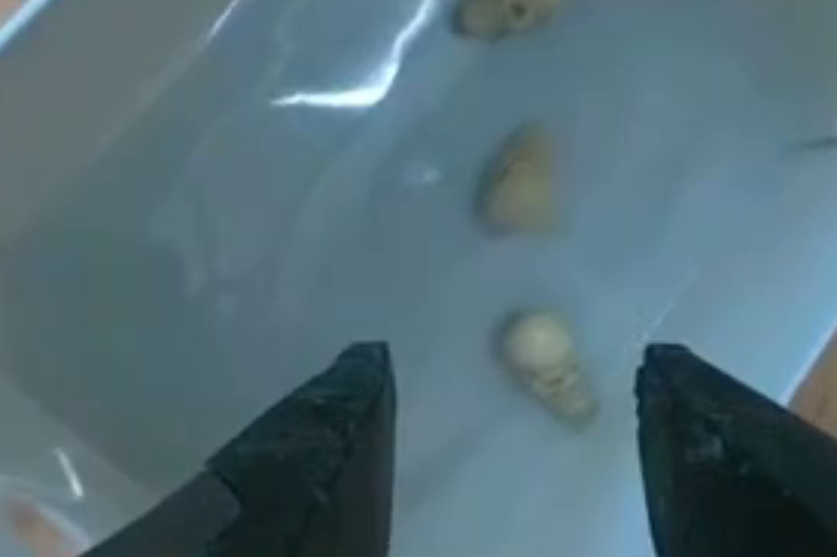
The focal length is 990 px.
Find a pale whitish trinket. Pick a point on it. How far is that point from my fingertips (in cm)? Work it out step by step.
Where the fingertips would meet: at (527, 397), depth ≈ 11.0 cm
Pale whitish trinket: at (534, 342), depth ≈ 22.6 cm
Forward = object depth - fingertip depth = 22.6 - 11.0 = 11.6 cm
Right of the fingertips ≈ 1.2 cm
Down from the fingertips ≈ 0.8 cm
Distance = √(forward² + right² + down²) = √(11.6² + 1.2² + 0.8²) = 11.7 cm
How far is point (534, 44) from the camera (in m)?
0.23
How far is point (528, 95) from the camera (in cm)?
23.2
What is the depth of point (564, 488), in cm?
22.8
